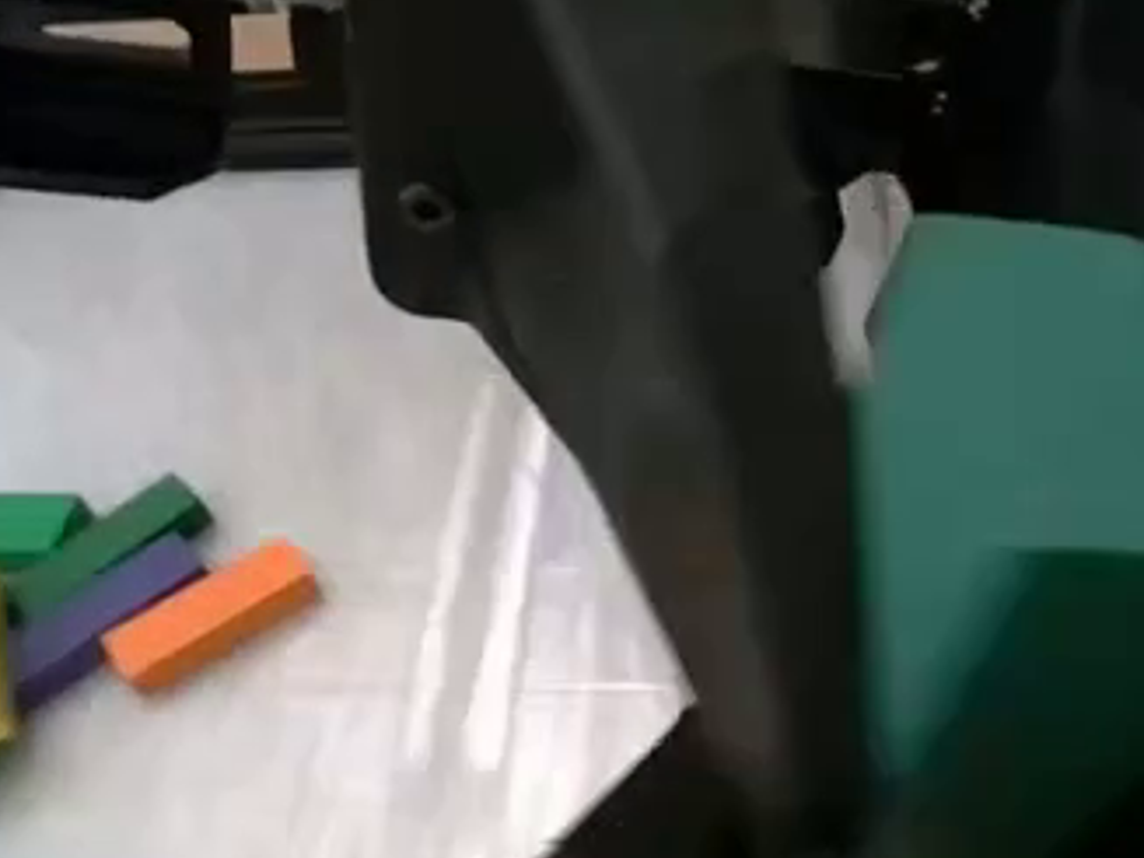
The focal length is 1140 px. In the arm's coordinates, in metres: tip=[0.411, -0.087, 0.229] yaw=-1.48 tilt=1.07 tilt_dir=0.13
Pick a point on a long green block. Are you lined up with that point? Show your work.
Long green block: pixel (1047, 544)
Spot straight below the gripper: (793, 769)
Error right in the image ≈ 0.011 m
Error up in the image ≈ -0.022 m (as if seen from straight overhead; perspective puts the point's pixel above the landing spot)
Image right, in the arm's axes = (cos(yaw), sin(yaw)) = (cos(-1.48), sin(-1.48)) = (0.091, -0.996)
Image up, in the arm's axes = (-sin(yaw), cos(yaw)) = (0.996, 0.091)
Move = error right × image right + error up × image up = 0.011 × (0.091, -0.996) + (-0.022) × (0.996, 0.091) = (-0.021, -0.013) m
Goal = tip + move = (0.411, -0.087) + (-0.021, -0.013) = (0.390, -0.100) m
Distance to move = √((-0.021)² + (-0.013)²) = 0.025 m
Lined up (within 0.02 m)? 0.025 ≥ 0.02, so no
